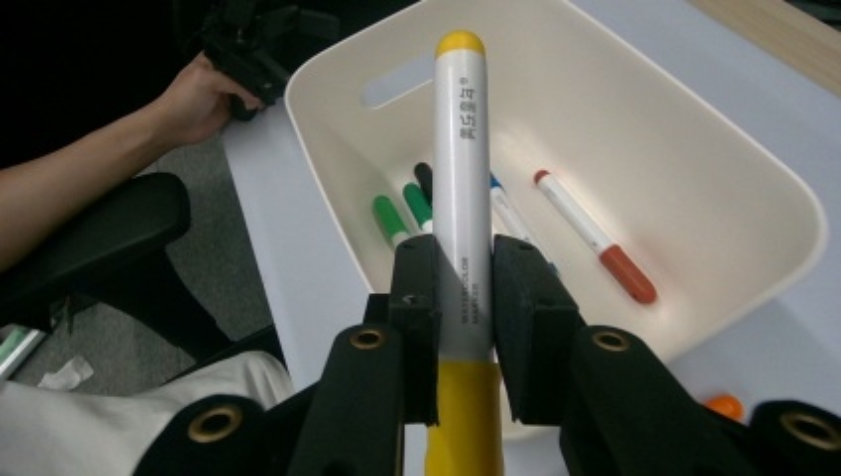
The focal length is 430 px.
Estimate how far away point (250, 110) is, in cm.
47.1
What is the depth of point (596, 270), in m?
0.321
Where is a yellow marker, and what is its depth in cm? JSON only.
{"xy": [465, 441], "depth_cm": 8.6}
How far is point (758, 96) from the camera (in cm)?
37.3
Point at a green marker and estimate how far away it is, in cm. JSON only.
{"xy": [413, 193], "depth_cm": 37.2}
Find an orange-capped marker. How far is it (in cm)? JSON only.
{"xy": [637, 286], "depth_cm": 29.6}
